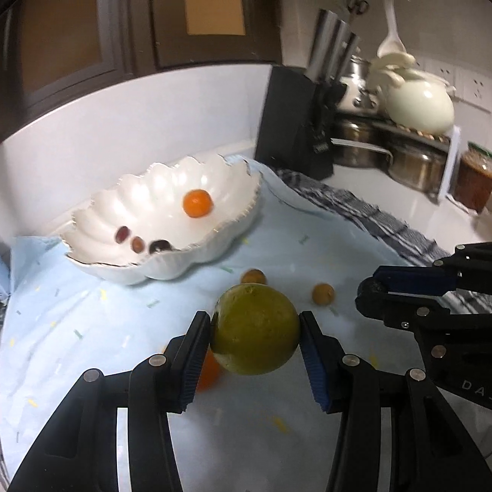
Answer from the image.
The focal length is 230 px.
- Suppose a cable pulls the orange near (198, 204) and the large green-yellow fruit near (255, 320) toward the lens at the same speed. Does the orange near (198, 204) arrive first?
- no
- Viewing this photo on a small screen that starts at the top and scrolls down, which of the large green-yellow fruit near (255, 320) or the orange near (198, 204) comes into view first?
- the orange
